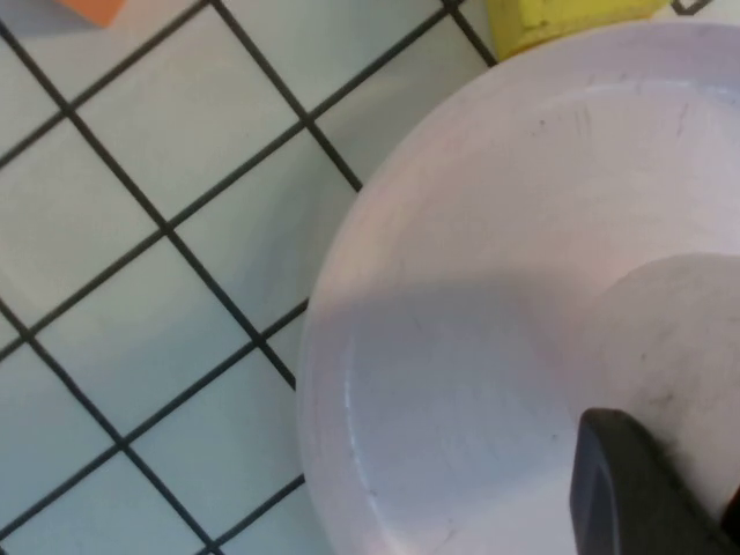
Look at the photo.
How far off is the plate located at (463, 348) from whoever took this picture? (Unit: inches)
around 8.4 inches
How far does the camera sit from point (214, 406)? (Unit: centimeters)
around 22.6 centimeters
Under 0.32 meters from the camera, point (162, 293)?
yep
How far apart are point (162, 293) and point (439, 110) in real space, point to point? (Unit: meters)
around 0.102 meters
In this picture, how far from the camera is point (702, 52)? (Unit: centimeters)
around 19.6 centimeters
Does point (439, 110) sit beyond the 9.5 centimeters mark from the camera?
yep
